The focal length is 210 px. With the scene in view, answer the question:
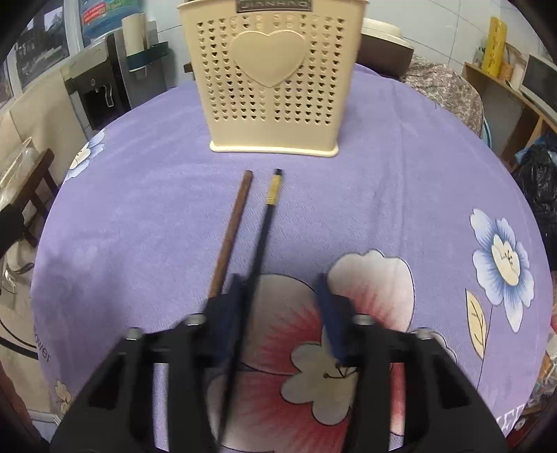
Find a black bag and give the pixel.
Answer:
(536, 174)

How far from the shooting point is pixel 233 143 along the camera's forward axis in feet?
0.660

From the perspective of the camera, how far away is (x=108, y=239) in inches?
5.66

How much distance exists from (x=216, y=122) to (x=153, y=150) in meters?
0.096

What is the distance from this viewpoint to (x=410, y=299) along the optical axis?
118 mm

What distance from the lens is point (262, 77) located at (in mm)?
139

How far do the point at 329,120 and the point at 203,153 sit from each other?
129 millimetres

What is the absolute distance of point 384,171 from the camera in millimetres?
190

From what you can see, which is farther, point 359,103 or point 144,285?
point 359,103

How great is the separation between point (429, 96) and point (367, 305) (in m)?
0.739

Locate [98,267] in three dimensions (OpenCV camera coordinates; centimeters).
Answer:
(-14.8, 3.5, 12.8)

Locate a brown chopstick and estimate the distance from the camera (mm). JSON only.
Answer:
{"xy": [231, 229], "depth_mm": 150}

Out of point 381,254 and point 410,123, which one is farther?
point 410,123

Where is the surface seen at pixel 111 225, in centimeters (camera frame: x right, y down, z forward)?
(-15.3, 0.0, 15.2)

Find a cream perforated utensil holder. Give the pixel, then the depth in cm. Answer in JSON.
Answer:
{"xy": [274, 80], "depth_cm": 14.1}

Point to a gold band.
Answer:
[274,190]

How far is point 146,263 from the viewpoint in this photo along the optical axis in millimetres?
133

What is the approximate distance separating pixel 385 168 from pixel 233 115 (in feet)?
0.515

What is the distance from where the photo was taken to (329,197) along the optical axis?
16.9 cm

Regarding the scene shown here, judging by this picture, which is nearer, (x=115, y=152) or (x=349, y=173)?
(x=349, y=173)

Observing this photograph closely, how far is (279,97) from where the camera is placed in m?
0.157
